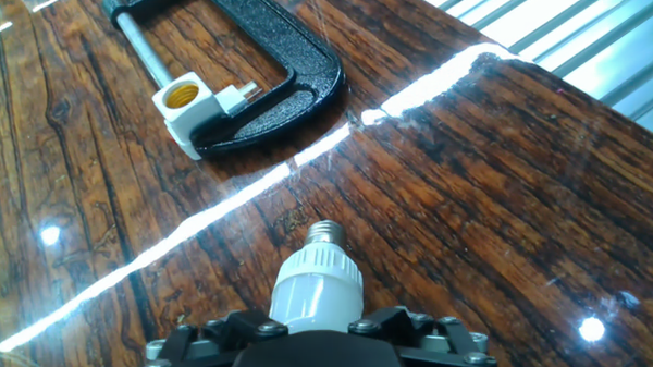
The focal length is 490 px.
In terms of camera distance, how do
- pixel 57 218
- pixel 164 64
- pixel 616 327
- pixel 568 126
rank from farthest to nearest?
pixel 164 64 → pixel 57 218 → pixel 568 126 → pixel 616 327

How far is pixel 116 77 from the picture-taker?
1.566 ft

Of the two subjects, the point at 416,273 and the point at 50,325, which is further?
the point at 50,325

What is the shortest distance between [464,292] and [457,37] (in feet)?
0.698

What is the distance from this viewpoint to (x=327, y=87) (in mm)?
377

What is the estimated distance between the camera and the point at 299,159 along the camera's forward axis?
36.3cm

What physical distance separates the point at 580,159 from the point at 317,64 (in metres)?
0.204

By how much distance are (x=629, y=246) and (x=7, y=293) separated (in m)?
0.412

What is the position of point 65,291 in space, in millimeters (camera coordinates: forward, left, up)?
(350, 184, -76)

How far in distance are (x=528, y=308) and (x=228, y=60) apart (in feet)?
1.068

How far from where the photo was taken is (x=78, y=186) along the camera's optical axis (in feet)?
1.333

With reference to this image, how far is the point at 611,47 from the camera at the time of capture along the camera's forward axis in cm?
35.1

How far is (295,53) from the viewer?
1.345 ft

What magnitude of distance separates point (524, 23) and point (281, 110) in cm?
20.2

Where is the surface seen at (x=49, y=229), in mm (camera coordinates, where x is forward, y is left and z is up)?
(388, 216, -36)

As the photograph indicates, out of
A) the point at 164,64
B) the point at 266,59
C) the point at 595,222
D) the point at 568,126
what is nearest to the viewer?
the point at 595,222

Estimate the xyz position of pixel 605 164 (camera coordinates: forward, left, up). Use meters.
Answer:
(0.299, -0.169, 0.011)

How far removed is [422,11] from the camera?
0.420 m

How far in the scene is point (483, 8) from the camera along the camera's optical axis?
1.332 feet

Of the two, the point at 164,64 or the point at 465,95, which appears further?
the point at 164,64

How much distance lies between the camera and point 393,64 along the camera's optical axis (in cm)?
39.3

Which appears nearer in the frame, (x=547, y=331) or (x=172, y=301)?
(x=547, y=331)

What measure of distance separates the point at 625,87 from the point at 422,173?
0.146 meters
